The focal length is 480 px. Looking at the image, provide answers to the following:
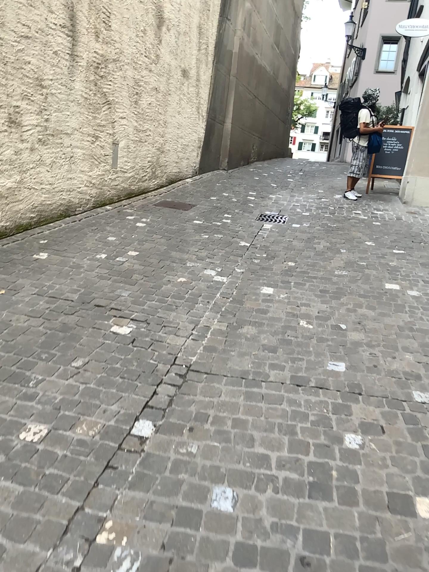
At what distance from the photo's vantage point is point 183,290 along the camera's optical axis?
356cm

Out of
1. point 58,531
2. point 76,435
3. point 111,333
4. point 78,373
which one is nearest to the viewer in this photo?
point 58,531

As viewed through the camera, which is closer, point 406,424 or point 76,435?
point 76,435

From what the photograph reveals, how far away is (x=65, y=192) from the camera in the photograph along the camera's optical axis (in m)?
4.87

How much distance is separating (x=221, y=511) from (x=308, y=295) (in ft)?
7.29

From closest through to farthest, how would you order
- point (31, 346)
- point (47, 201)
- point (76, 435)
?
point (76, 435)
point (31, 346)
point (47, 201)

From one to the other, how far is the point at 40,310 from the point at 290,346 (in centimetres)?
156

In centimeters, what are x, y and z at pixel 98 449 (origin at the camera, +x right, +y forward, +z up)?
(-46, 191, -68)

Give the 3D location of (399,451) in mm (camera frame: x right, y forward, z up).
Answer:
(781, 2002, -719)

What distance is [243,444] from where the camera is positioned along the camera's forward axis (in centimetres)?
200

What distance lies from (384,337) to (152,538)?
202 centimetres

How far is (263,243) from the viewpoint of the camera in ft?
16.0

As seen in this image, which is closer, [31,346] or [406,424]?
[406,424]

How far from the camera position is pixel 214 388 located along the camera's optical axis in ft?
7.86

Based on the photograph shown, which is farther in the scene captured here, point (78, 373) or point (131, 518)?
point (78, 373)

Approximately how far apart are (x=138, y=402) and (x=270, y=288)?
1.78m

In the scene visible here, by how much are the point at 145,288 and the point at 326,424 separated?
1.80 meters

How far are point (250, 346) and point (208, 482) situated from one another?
1.15 m

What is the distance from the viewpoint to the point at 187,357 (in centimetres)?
268

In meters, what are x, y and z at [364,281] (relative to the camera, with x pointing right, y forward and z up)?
(1.26, 3.99, -0.02)

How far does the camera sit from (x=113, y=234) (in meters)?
4.67

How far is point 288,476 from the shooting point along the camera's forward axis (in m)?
1.83

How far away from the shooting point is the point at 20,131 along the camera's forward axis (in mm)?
4137
